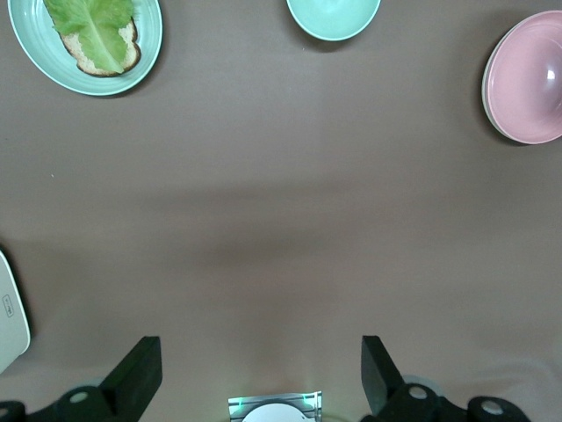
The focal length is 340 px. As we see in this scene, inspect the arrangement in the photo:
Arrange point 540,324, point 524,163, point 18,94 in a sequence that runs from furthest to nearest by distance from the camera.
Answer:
point 540,324
point 524,163
point 18,94

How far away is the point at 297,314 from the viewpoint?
0.65m

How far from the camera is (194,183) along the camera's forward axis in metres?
0.56

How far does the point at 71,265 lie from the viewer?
585mm

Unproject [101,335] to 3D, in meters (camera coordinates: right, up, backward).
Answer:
(-0.339, -0.224, -0.627)

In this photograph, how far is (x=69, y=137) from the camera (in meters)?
0.53

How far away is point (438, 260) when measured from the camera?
25.21 inches

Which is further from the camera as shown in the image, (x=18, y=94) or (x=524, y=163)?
(x=524, y=163)

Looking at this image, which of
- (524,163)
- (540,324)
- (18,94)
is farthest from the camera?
(540,324)

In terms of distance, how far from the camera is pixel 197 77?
20.51 inches

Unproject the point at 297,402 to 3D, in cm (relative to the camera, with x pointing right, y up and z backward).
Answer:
(2.8, -39.0, -70.4)

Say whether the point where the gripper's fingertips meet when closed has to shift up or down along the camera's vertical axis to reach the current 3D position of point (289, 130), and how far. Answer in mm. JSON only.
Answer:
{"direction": "up", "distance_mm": 199}

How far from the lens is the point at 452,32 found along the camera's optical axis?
1.747ft

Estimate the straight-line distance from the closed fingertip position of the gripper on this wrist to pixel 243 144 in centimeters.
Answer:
43.0

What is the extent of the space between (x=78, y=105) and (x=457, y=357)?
2.765 ft

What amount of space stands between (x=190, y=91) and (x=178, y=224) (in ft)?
0.71

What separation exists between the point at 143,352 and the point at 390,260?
559 mm

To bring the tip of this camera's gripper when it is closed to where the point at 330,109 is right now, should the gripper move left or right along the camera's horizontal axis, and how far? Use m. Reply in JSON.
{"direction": "right", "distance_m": 0.086}

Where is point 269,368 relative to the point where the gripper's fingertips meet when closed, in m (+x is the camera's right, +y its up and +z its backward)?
(-0.019, -0.244, -0.511)

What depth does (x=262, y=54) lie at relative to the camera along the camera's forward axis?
51.9 centimetres

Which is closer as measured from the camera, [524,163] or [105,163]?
[105,163]

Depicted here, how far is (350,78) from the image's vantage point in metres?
0.54

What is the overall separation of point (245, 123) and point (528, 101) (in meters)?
0.47

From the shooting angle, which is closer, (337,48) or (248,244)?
(337,48)

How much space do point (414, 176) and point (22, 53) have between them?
25.19 inches

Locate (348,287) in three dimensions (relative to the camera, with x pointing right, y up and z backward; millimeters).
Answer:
(121, -137, -640)

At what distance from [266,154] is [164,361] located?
0.44m
